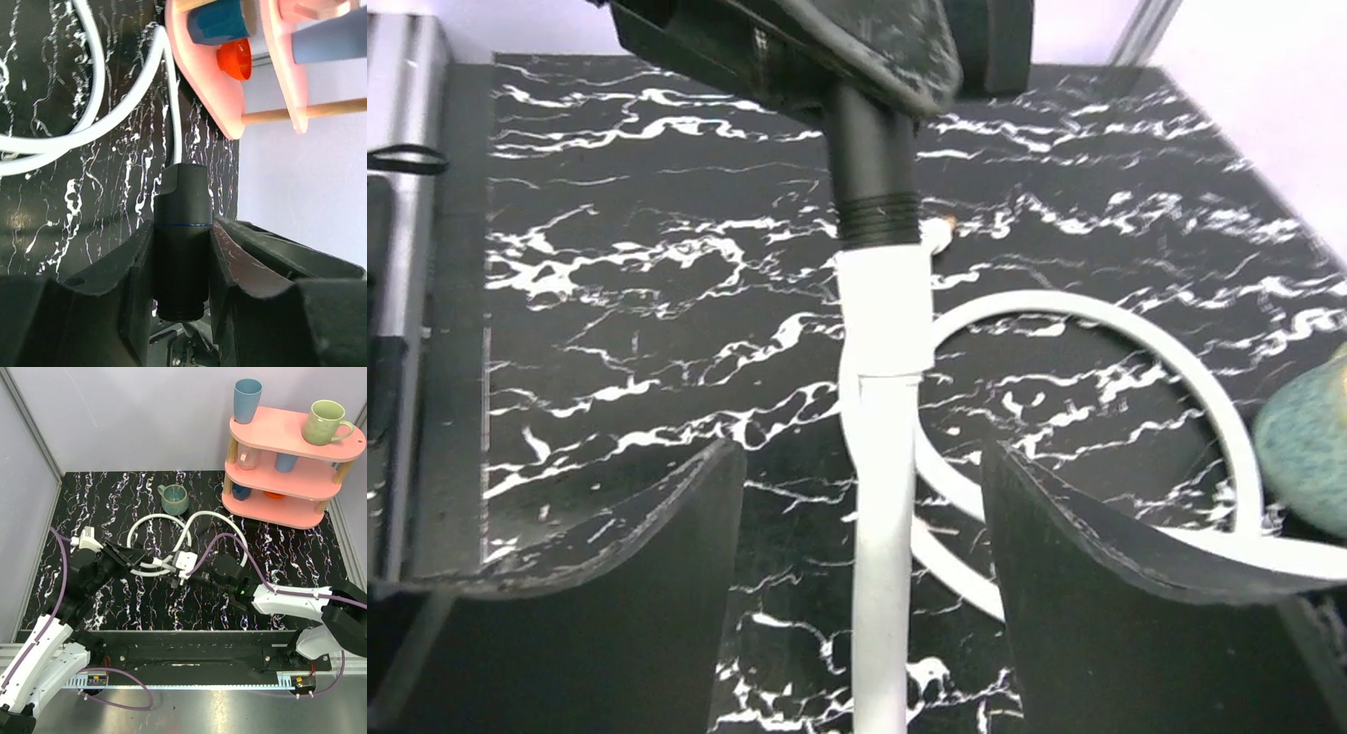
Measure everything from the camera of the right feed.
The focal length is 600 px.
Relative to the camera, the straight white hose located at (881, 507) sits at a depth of 0.14m.
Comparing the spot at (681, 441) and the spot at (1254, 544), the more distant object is the spot at (681, 441).
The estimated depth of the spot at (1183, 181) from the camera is 0.58m.
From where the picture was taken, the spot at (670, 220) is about 0.42m away.
